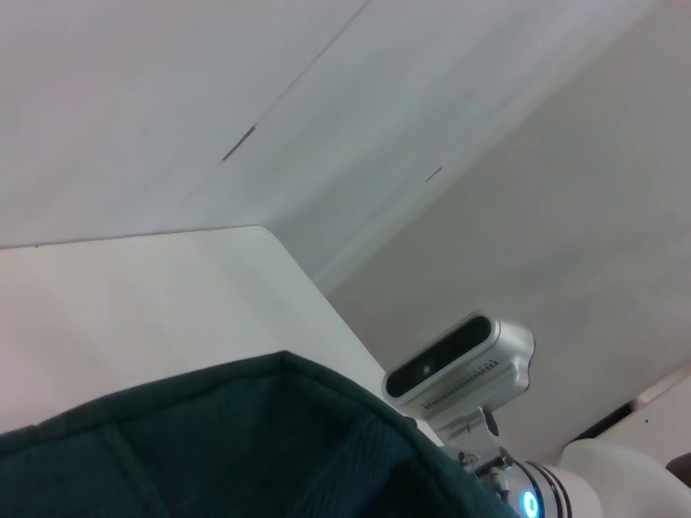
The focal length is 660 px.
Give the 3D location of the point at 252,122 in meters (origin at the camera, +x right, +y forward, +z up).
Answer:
(-0.072, 0.551, 0.117)

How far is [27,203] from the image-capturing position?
440mm

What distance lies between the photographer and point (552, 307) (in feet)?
5.015

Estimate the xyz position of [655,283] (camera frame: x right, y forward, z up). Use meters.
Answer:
(0.695, 1.455, -0.046)

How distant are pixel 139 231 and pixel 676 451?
143.0 cm

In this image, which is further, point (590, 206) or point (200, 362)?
point (590, 206)

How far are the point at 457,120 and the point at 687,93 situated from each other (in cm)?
65.0

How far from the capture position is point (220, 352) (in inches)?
23.42

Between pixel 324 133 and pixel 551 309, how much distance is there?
1.017 metres

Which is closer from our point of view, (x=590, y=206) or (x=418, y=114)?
(x=418, y=114)

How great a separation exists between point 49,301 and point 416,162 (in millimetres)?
716

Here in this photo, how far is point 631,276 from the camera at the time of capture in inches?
57.72

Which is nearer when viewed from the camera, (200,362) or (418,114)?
(200,362)

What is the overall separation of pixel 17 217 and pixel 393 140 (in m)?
0.538

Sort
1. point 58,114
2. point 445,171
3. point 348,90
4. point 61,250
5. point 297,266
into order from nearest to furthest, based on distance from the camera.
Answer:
point 58,114
point 61,250
point 348,90
point 297,266
point 445,171

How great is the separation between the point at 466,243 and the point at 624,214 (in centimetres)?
34.2

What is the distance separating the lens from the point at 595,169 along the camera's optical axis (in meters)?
1.440

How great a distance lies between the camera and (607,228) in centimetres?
145.6

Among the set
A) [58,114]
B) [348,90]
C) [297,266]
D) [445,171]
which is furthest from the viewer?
[445,171]

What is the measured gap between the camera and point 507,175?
1.495 metres

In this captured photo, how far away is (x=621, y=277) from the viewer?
1.472 m

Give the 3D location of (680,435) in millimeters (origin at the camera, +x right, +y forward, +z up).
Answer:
(791, 1536, -402)

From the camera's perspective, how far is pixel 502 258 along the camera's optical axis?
5.038ft
